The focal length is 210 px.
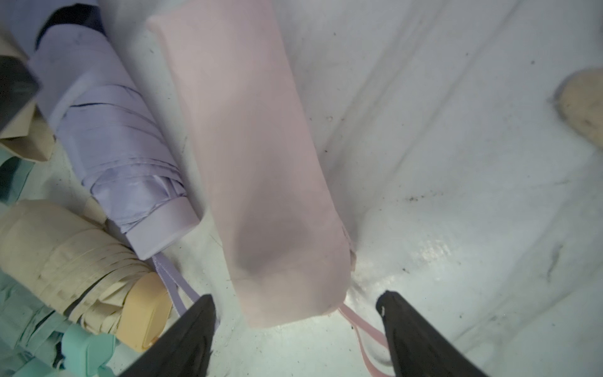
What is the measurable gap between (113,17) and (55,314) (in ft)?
0.794

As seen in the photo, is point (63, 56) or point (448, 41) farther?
point (63, 56)

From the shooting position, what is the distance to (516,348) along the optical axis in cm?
12.4

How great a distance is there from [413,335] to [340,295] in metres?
0.059

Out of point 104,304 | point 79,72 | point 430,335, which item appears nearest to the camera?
point 430,335

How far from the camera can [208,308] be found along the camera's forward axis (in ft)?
0.294

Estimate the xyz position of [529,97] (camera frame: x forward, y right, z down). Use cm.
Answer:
(11.1, 12.1, -4.3)

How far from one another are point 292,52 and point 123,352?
0.985ft

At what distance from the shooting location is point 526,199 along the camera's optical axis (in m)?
0.116

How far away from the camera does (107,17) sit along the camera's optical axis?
0.578 feet

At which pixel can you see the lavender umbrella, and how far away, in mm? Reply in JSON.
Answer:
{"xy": [124, 156], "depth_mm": 141}

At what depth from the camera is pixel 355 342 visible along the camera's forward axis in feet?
0.487

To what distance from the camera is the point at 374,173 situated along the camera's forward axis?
5.31 inches

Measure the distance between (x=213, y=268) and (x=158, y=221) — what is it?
5.5cm

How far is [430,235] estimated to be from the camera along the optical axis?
130 mm

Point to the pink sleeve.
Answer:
[261,164]

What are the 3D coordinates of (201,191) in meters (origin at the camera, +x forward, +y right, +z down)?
(0.171, -0.078, 0.004)

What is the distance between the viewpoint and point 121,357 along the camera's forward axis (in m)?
0.212

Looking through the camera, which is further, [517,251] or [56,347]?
[56,347]
